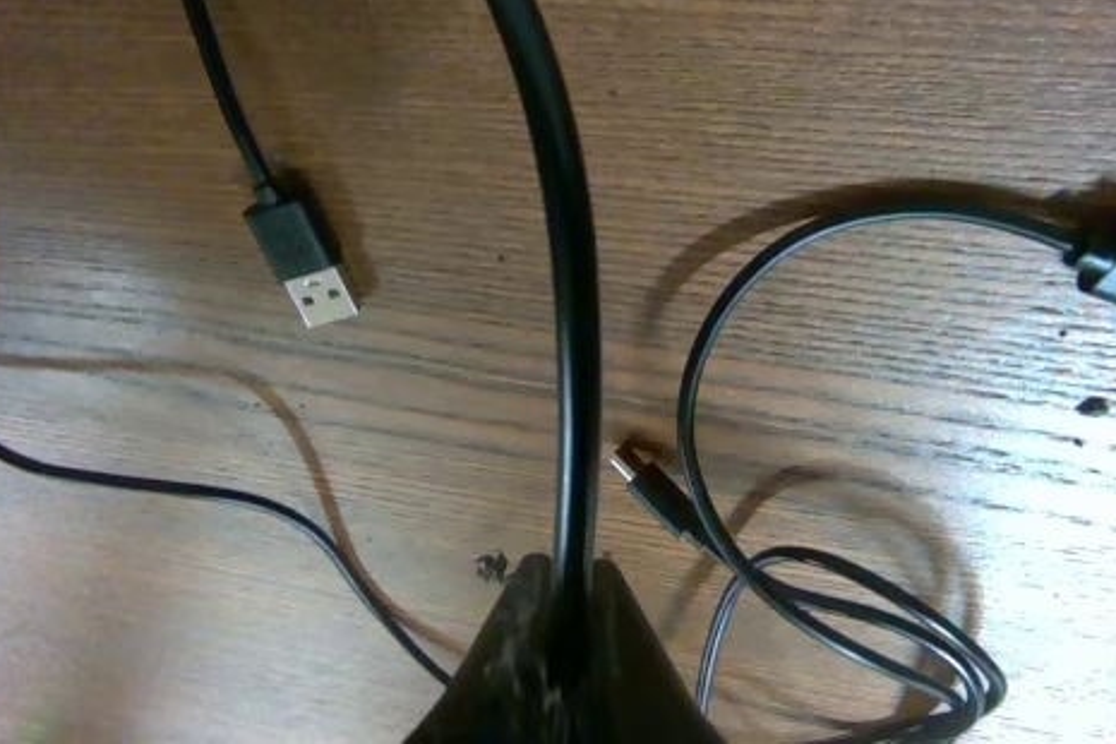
The USB plug located at (298, 241) — how long is it?
[a] 3.3 cm
[b] 2.0 cm
=> a
Width across the USB plug located at (298, 241), please.
[a] 4.6 cm
[b] 2.6 cm
[c] 8.0 cm
[d] 1.5 cm
=> d
